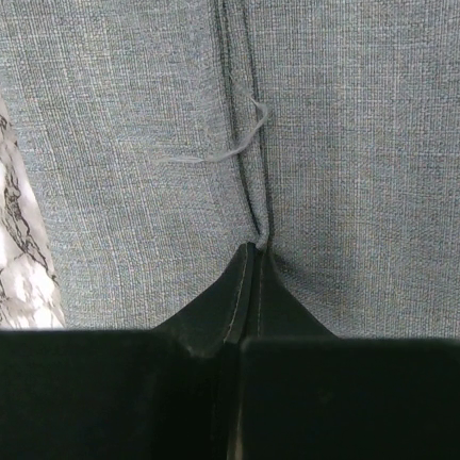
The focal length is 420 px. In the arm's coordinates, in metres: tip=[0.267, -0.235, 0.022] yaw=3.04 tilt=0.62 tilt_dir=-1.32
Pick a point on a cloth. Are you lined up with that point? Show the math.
Cloth: pixel (375, 54)
Where the gripper would land, going straight down: (259, 259)
Error right in the picture ≈ 0.036 m
Error up in the picture ≈ 0.069 m
Picture right, in the arm's axes = (cos(yaw), sin(yaw)) = (cos(3.04), sin(3.04)) = (-0.995, 0.101)
Picture up, in the arm's axes = (-sin(yaw), cos(yaw)) = (-0.101, -0.995)
Move = error right × picture right + error up × picture up = 0.036 × (-0.995, 0.101) + 0.069 × (-0.101, -0.995) = (-0.043, -0.065) m
Target = tip + move = (0.267, -0.235) + (-0.043, -0.065) = (0.224, -0.300) m
Length of the move = √((-0.043)² + (-0.065)²) = 0.078 m
Lined up (within 0.02 m)? 0.078 ≥ 0.02, so no
